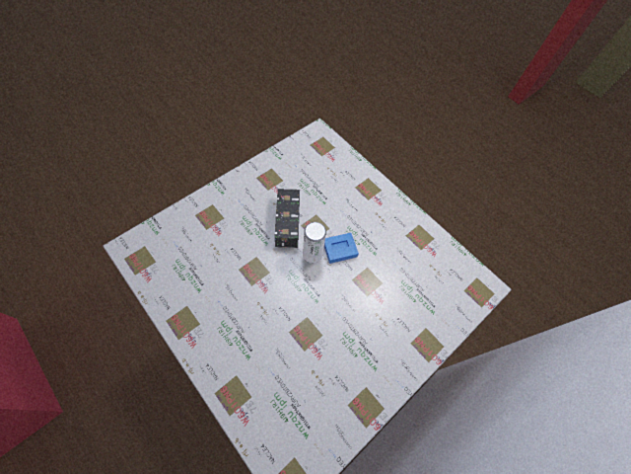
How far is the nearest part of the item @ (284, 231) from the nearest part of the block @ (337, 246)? 6.6 centimetres
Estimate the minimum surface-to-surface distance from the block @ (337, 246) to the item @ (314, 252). 1.0 centimetres
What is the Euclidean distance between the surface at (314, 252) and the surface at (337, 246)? 10.1 centimetres
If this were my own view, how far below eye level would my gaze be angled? 62°
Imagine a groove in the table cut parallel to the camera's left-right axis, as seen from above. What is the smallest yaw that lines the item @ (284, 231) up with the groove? 90°
